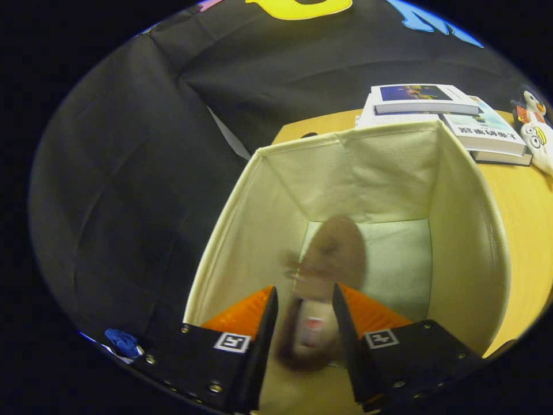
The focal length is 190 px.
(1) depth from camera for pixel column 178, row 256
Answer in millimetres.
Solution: about 695 millimetres
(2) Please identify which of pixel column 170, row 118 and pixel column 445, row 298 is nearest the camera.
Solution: pixel column 445, row 298
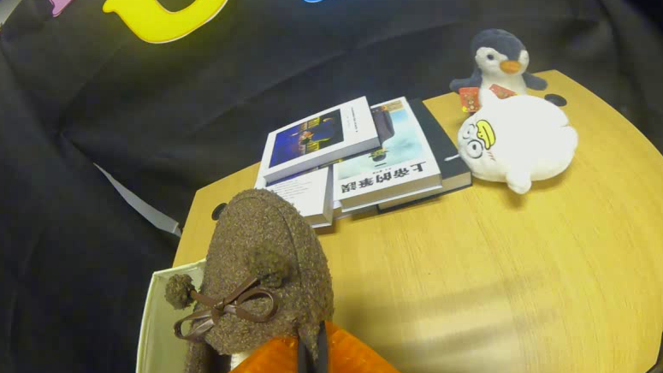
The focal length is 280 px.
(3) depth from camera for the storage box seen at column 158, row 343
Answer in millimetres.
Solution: about 266 millimetres
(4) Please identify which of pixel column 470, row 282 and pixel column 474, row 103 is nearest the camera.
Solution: pixel column 470, row 282
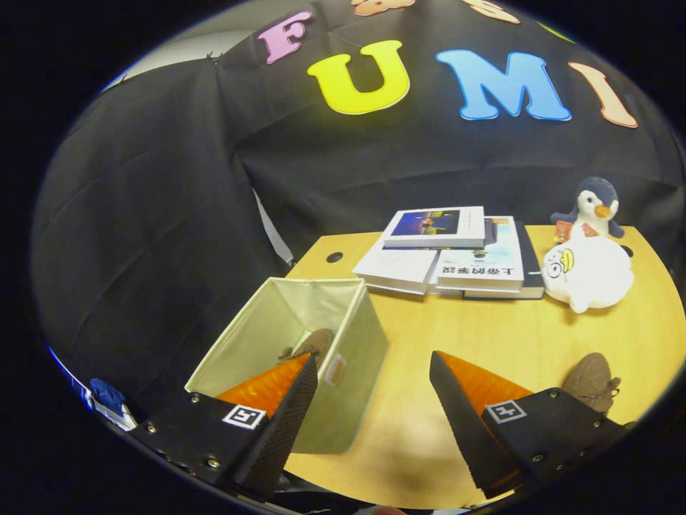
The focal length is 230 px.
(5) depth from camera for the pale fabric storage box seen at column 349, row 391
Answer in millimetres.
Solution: about 246 millimetres
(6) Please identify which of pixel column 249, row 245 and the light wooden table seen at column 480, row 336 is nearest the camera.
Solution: the light wooden table seen at column 480, row 336
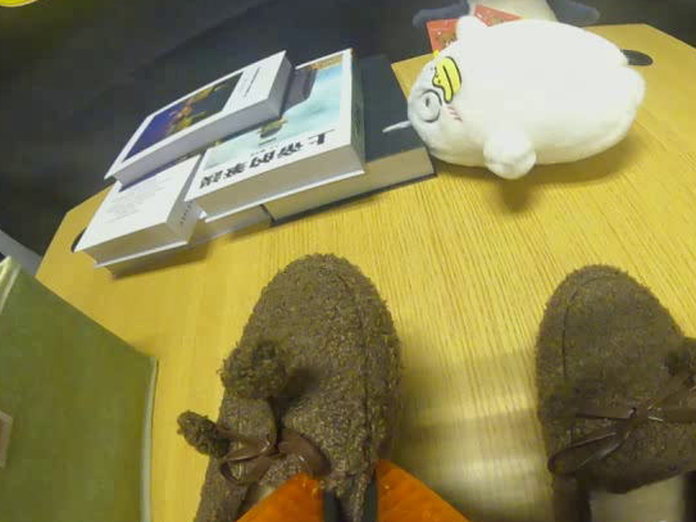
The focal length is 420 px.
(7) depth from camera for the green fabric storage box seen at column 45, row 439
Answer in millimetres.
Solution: about 197 millimetres
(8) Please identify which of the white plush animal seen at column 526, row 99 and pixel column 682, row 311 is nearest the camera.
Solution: pixel column 682, row 311
